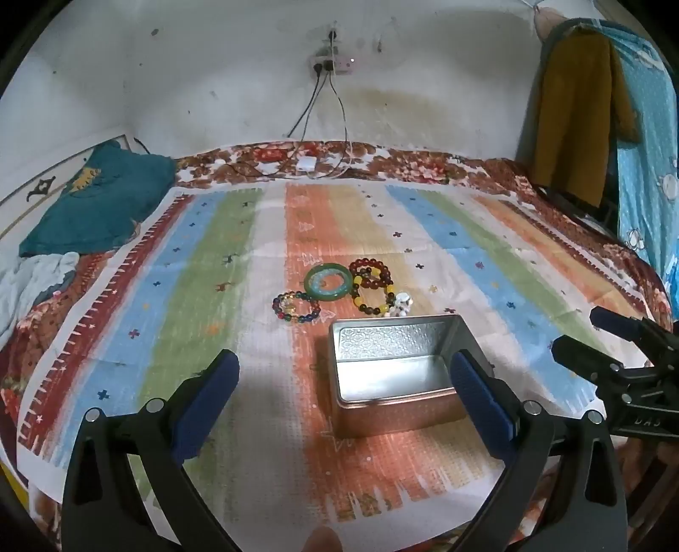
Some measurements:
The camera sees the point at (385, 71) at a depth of 85.5 centimetres.
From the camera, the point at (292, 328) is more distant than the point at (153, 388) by 10.6 centimetres.
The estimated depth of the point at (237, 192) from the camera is 70.3 centimetres.
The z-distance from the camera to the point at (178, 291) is 35.4 centimetres.
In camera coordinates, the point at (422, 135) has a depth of 107.0 centimetres.
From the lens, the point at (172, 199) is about 66.1 centimetres away.
